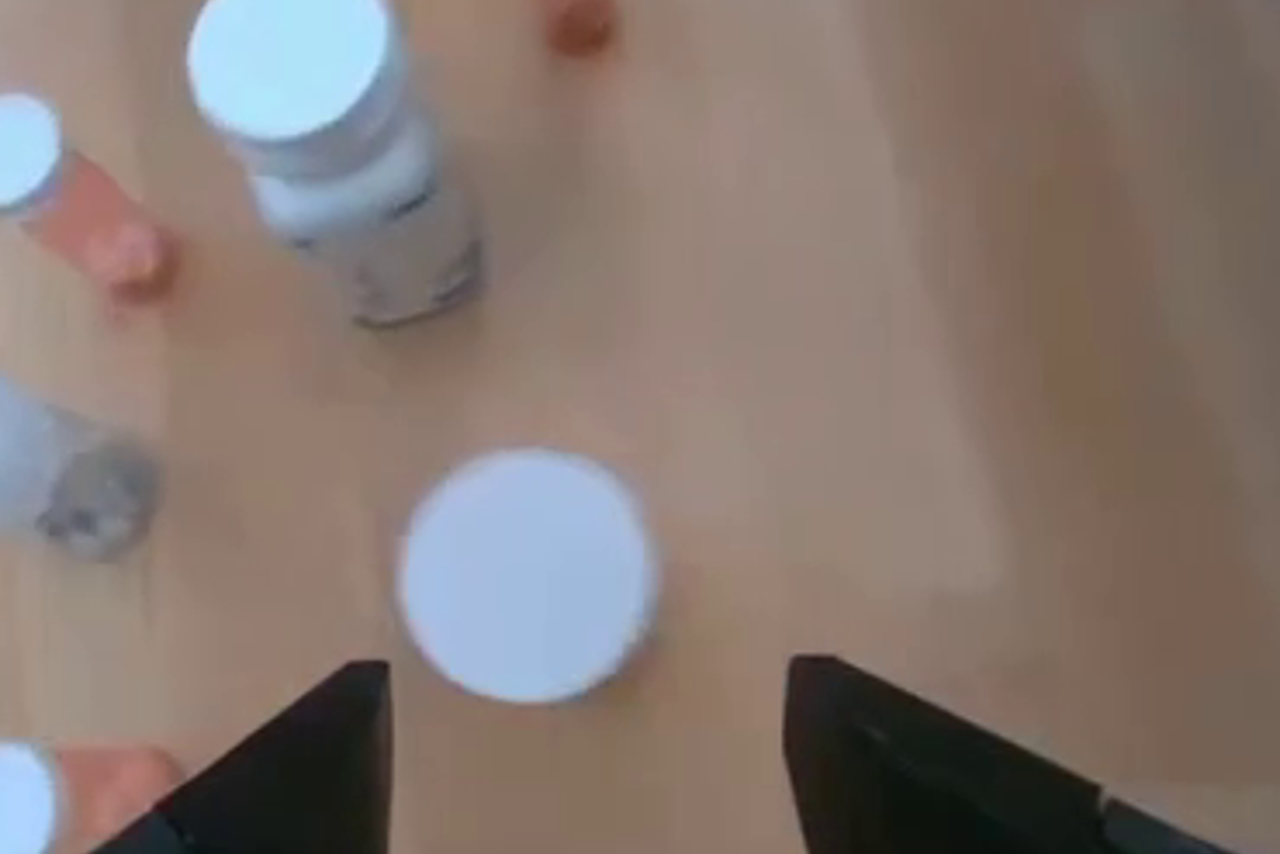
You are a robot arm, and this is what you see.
Would taping a card over the left half of the image leave the white bottle @ [302, 77] mostly uncovered?
Options: no | yes
Answer: no
To drag the white cap @ [524, 561] away from the small bottle @ [25, 178], should I pull it leftward in the picture?
Options: yes | no
Answer: no
If this photo were rotated 90 degrees counterclockwise, would the white bottle @ [302, 77] be above or below the small bottle @ [25, 178]?
Options: below | above
Answer: above
If the items were numbered upward starting from the bottom of the picture, which of the small bottle @ [25, 178] or the white cap @ [524, 561] gets the smaller number?
Options: the white cap | the small bottle
Answer: the white cap
